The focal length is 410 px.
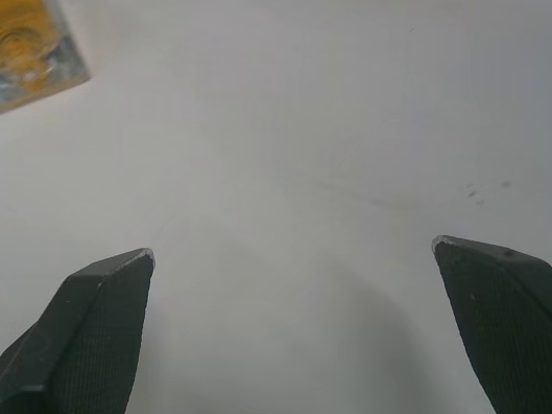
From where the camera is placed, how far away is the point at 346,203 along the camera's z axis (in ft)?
0.480

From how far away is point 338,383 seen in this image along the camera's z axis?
0.357 feet

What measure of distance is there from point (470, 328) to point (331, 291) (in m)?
0.046

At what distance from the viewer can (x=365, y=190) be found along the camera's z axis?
0.490 feet

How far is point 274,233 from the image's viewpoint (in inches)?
5.47

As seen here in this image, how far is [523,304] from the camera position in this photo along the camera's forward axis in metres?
0.070

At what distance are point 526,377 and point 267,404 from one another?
6.1 centimetres

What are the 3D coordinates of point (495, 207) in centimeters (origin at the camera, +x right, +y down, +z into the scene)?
(7.5, 0.0, 14.3)

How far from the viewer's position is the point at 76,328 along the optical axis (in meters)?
0.062

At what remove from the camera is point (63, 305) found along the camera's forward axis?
0.066 metres

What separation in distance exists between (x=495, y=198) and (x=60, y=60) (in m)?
0.189

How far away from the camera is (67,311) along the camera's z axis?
2.56 inches

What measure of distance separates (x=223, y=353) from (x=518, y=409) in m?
0.070

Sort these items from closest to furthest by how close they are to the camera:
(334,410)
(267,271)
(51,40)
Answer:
(334,410) < (267,271) < (51,40)

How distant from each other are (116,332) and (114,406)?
0.013 m

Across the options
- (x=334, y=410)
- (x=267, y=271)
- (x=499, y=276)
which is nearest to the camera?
(x=499, y=276)

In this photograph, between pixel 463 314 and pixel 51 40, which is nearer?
pixel 463 314

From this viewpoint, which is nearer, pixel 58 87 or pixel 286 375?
pixel 286 375

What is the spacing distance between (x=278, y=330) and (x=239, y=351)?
0.013 m

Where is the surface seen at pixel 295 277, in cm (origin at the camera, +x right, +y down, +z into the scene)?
(0.6, 2.2, 12.9)

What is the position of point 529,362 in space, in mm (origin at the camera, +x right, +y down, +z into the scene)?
(42, 26, 69)

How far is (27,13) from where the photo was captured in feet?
0.563

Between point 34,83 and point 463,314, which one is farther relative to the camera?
point 34,83
